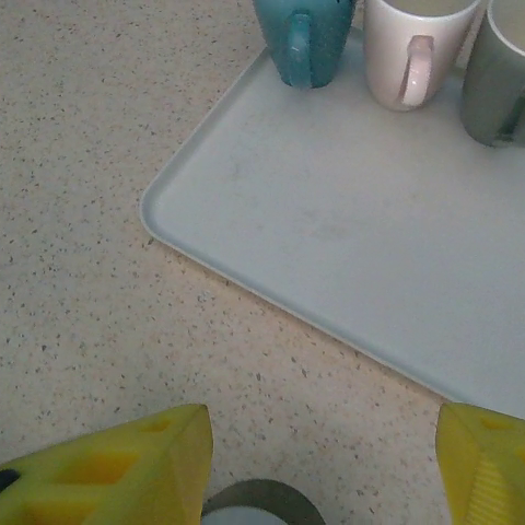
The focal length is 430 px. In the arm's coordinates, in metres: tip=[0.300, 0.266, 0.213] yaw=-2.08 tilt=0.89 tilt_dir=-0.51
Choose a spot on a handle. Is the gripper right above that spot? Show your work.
Handle: pixel (419, 66)
Going straight down, the gripper lands at: (322, 449)
Gap right in the image ≈ 0.065 m
Gap up in the image ≈ 0.226 m
Image right, in the arm's axes = (cos(yaw), sin(yaw)) = (cos(-2.08), sin(-2.08)) = (-0.487, -0.873)
Image up, in the arm's axes = (-sin(yaw), cos(yaw)) = (0.873, -0.487)
Move = gap right * image right + gap up * image up = 0.065 * (-0.487, -0.873) + 0.226 * (0.873, -0.487) = (0.166, -0.167) m
New position = tip + move = (0.300, 0.266) + (0.166, -0.167) = (0.466, 0.099) m
Distance to move = sqrt(0.166^2 + (-0.167)^2) = 0.235 m
Lined up (within 0.02 m)? 0.235 >= 0.02, so no
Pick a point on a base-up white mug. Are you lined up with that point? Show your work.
Base-up white mug: pixel (415, 37)
Going straight down, the gripper lands at: (322, 449)
Gap right in the image ≈ 0.064 m
Gap up in the image ≈ 0.249 m
Image right, in the arm's axes = (cos(yaw), sin(yaw)) = (cos(-2.08), sin(-2.08)) = (-0.487, -0.873)
Image up, in the arm's axes = (-sin(yaw), cos(yaw)) = (0.873, -0.487)
Move = gap right * image right + gap up * image up = 0.064 * (-0.487, -0.873) + 0.249 * (0.873, -0.487) = (0.186, -0.177) m
New position = tip + move = (0.300, 0.266) + (0.186, -0.177) = (0.486, 0.089) m
Distance to move = sqrt(0.186^2 + (-0.177)^2) = 0.257 m
Lined up (within 0.02 m)? 0.257 >= 0.02, so no
